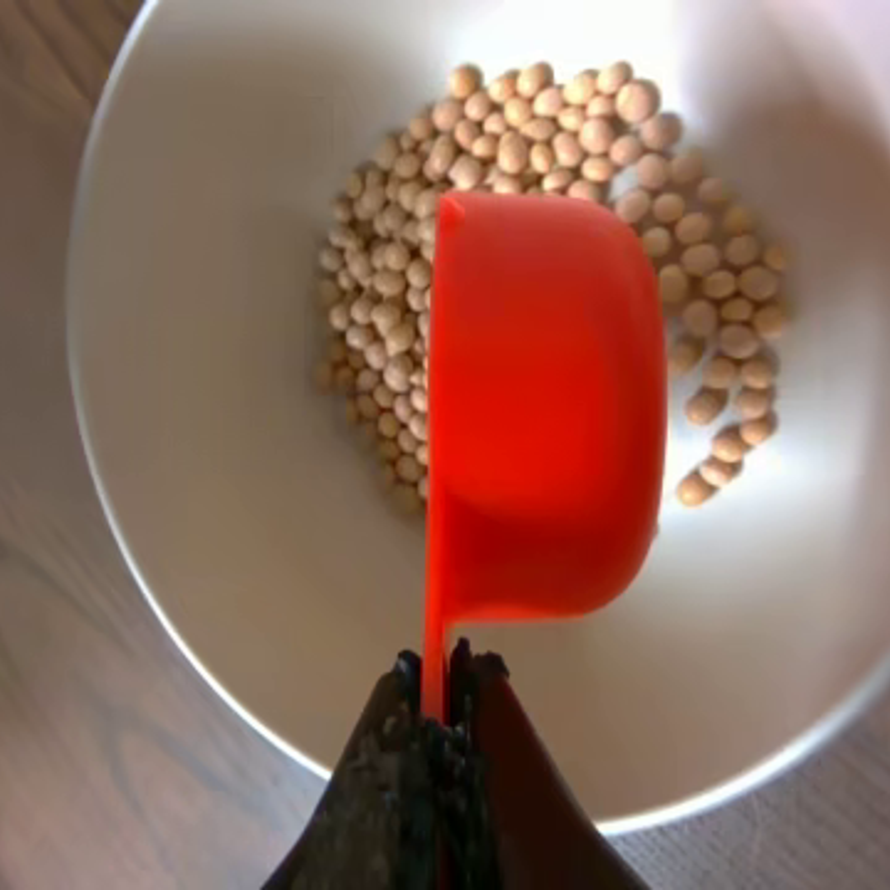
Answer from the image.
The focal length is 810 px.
approx. length of the scoop: 53 millimetres
farther of the scoop and the bowl: the bowl
